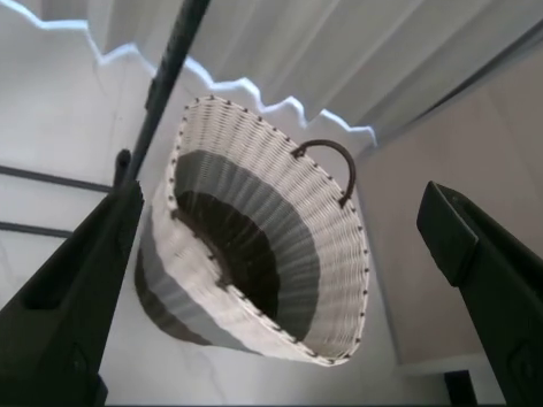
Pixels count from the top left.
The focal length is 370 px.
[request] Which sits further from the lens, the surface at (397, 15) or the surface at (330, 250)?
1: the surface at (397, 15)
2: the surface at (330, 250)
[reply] 1
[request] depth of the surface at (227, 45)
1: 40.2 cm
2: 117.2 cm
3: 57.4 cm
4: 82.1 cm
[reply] 2
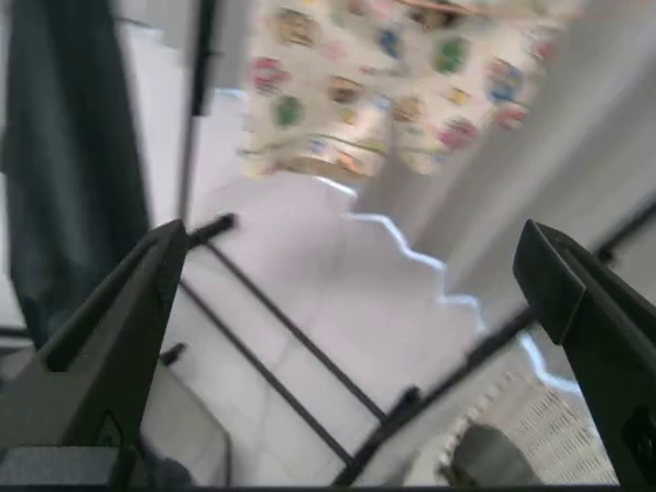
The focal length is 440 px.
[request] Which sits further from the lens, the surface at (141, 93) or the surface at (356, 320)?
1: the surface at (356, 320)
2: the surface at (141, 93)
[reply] 2
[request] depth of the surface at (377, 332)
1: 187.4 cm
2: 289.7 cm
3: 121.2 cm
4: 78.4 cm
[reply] 3
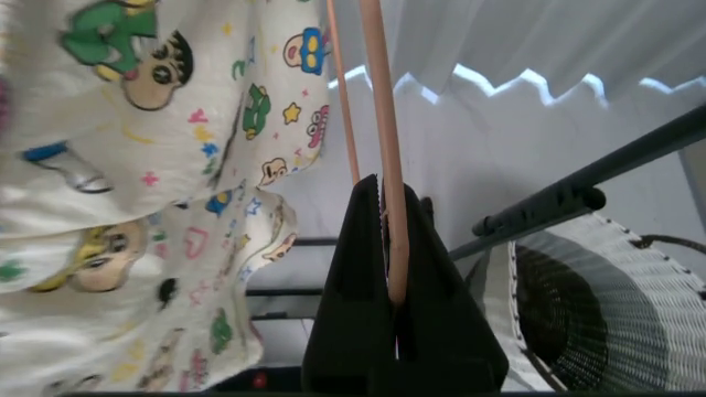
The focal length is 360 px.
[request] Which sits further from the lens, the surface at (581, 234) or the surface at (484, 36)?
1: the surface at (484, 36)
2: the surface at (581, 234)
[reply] 1
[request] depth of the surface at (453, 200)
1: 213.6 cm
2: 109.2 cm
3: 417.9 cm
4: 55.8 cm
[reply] 2
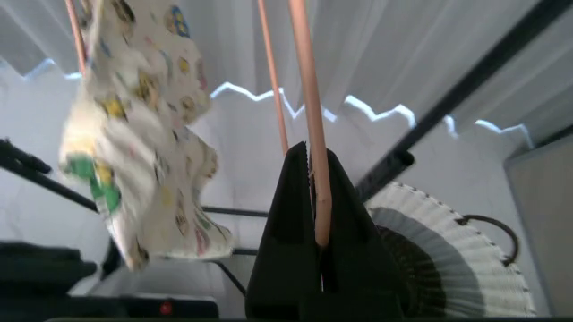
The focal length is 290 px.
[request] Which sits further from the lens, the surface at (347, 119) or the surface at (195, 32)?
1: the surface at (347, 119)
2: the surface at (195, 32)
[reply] 1
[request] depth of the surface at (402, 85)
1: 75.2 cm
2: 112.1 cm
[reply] 2
